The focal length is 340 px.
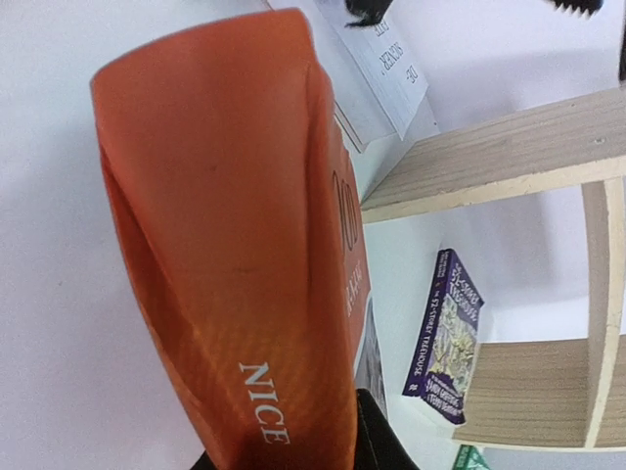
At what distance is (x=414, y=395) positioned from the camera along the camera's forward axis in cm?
30.4

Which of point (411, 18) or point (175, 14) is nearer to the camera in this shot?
point (175, 14)

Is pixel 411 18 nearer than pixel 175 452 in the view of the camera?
No

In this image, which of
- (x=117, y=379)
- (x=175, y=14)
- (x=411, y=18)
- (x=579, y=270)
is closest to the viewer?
(x=117, y=379)

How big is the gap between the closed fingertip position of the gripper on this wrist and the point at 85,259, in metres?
0.114

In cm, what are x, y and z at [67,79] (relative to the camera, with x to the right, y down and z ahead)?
(-12.0, -7.9, 12.7)

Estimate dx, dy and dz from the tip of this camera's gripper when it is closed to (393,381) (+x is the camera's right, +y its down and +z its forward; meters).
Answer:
(0.086, 0.090, 0.208)

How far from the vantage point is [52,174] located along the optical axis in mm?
122

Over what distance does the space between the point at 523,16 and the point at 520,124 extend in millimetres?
250

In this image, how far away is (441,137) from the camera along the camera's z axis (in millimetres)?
378

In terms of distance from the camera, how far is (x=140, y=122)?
1.73 inches

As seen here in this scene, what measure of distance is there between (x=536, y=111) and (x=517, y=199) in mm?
256

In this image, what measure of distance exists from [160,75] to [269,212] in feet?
0.088

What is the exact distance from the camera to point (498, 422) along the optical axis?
0.383 m

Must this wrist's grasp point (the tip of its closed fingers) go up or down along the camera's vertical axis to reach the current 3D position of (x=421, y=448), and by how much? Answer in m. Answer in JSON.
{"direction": "down", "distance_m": 0.205}

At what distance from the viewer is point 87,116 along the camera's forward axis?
13.6 cm

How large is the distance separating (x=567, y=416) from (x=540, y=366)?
4.29 inches

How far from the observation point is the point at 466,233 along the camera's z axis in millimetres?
521

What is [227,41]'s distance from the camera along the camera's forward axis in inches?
1.72

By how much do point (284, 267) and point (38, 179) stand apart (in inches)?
5.44

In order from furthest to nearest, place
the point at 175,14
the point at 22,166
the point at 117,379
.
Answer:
the point at 175,14 → the point at 117,379 → the point at 22,166

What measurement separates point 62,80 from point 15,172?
0.173 ft

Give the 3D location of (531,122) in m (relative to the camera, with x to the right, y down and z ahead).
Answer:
(0.223, -0.112, 0.270)

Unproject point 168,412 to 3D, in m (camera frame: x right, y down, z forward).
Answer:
(-0.070, 0.090, 0.146)

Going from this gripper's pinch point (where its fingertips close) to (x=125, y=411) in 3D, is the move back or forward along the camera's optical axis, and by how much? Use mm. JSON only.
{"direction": "forward", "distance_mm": 37}

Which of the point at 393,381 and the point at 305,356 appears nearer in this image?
the point at 305,356

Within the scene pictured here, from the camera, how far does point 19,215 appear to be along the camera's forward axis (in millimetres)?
109
